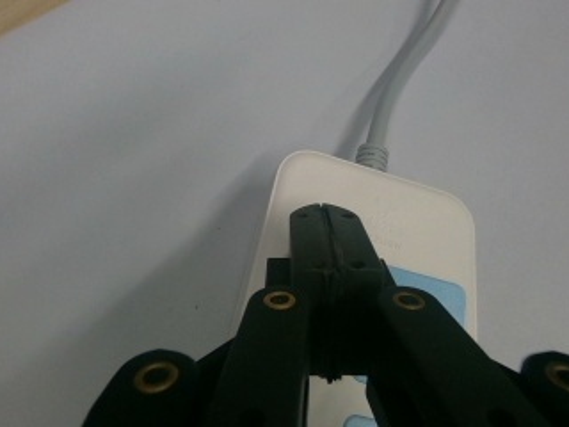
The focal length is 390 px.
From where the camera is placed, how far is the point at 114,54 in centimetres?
15.6

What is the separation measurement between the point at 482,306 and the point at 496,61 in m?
0.140

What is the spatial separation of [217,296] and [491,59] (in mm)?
194

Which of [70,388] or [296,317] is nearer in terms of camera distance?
[296,317]

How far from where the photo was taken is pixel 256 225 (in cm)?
14.3

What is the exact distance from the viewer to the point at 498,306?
154mm

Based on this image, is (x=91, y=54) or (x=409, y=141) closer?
(x=91, y=54)

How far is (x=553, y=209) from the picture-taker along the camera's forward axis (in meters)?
0.180

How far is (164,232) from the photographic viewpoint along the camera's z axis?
0.439 ft

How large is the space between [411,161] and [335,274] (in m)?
0.111

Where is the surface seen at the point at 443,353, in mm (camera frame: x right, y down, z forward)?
(24, 21, 58)

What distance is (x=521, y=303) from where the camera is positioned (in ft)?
0.515

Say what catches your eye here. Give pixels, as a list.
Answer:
- cord (392, 98)

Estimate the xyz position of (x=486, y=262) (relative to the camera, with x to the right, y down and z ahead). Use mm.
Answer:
(84, 20, 160)

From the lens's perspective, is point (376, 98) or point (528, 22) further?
point (528, 22)

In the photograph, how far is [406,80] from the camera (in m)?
0.189

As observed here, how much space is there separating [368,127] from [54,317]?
140 mm

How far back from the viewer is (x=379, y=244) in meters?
0.118
